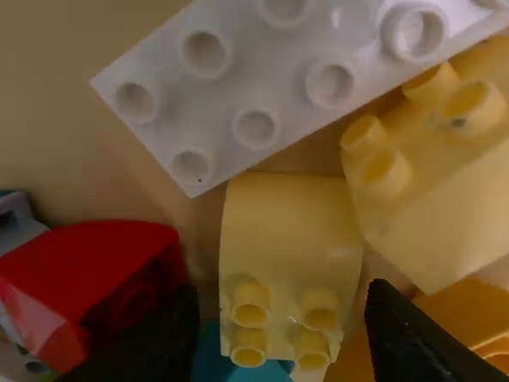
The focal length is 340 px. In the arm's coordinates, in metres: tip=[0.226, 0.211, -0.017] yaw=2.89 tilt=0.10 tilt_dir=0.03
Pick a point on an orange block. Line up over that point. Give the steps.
Orange block: at (475, 317)
Spot straight below the gripper: (283, 300)
Error right in the image ≈ 0.051 m
Error up in the image ≈ 0.002 m
Image right, in the arm's axes = (cos(yaw), sin(yaw)) = (cos(2.89), sin(2.89)) = (-0.969, 0.249)
Image up, in the arm's axes = (-sin(yaw), cos(yaw)) = (-0.249, -0.969)
Move = error right × image right + error up × image up = 0.051 × (-0.969, 0.249) + 0.002 × (-0.249, -0.969) = (-0.050, 0.011) m
New position = tip + move = (0.226, 0.211) + (-0.050, 0.011) = (0.176, 0.222) m
Distance to move = √((-0.050)² + 0.011²) = 0.051 m
Lined up to begin with (within 0.02 m)? 0.051 ≥ 0.02, so no
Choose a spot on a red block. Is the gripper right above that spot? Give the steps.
Red block: at (94, 278)
Spot straight below the gripper: (283, 300)
Error right in the image ≈ -0.041 m
Error up in the image ≈ 0.019 m
Image right, in the arm's axes = (cos(yaw), sin(yaw)) = (cos(2.89), sin(2.89)) = (-0.969, 0.249)
Image up, in the arm's axes = (-sin(yaw), cos(yaw)) = (-0.249, -0.969)
Move = error right × image right + error up × image up = -0.041 × (-0.969, 0.249) + 0.019 × (-0.249, -0.969) = (0.035, -0.029) m
New position = tip + move = (0.226, 0.211) + (0.035, -0.029) = (0.261, 0.182) m
Distance to move = √(0.035² + (-0.029)²) = 0.045 m
Lined up (within 0.02 m)? 0.045 ≥ 0.02, so no
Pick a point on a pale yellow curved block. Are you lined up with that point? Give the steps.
Pale yellow curved block: at (289, 236)
Spot straight below the gripper: (283, 300)
Error right in the image ≈ 0.002 m
Error up in the image ≈ 0.028 m
Image right, in the arm's axes = (cos(yaw), sin(yaw)) = (cos(2.89), sin(2.89)) = (-0.969, 0.249)
Image up, in the arm's axes = (-sin(yaw), cos(yaw)) = (-0.249, -0.969)
Move = error right × image right + error up × image up = 0.002 × (-0.969, 0.249) + 0.028 × (-0.249, -0.969) = (-0.009, -0.027) m
New position = tip + move = (0.226, 0.211) + (-0.009, -0.027) = (0.217, 0.184) m
Distance to move = √((-0.009)² + (-0.027)²) = 0.028 m
Lined up (within 0.02 m)? 0.028 ≥ 0.02, so no
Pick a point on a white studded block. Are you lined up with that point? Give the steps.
White studded block: at (257, 74)
Spot straight below the gripper: (283, 300)
Error right in the image ≈ -0.005 m
Error up in the image ≈ 0.062 m
Image right, in the arm's axes = (cos(yaw), sin(yaw)) = (cos(2.89), sin(2.89)) = (-0.969, 0.249)
Image up, in the arm's axes = (-sin(yaw), cos(yaw)) = (-0.249, -0.969)
Move = error right × image right + error up × image up = -0.005 × (-0.969, 0.249) + 0.062 × (-0.249, -0.969) = (-0.011, -0.061) m
New position = tip + move = (0.226, 0.211) + (-0.011, -0.061) = (0.215, 0.150) m
Distance to move = √((-0.011)² + (-0.061)²) = 0.062 m
Lined up (within 0.02 m)? 0.062 ≥ 0.02, so no
